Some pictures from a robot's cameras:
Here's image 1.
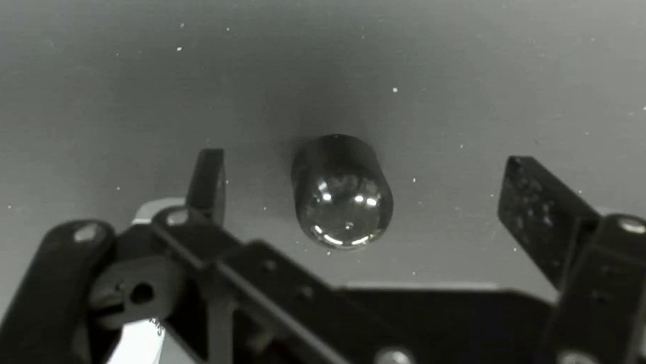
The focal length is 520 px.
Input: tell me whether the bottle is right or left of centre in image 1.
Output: Left.
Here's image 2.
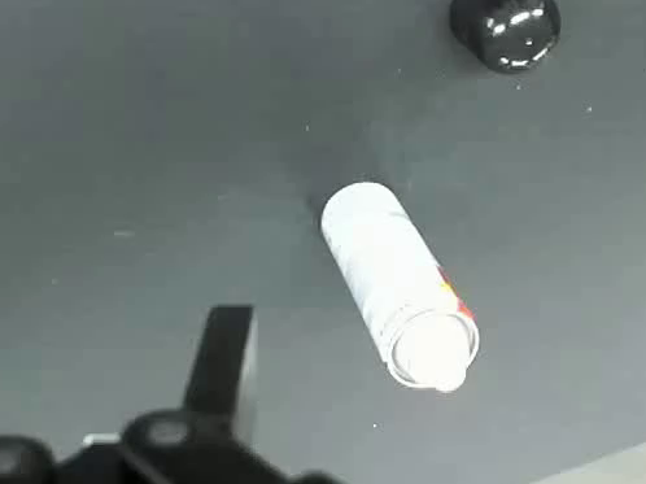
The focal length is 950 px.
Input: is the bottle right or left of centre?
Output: Right.
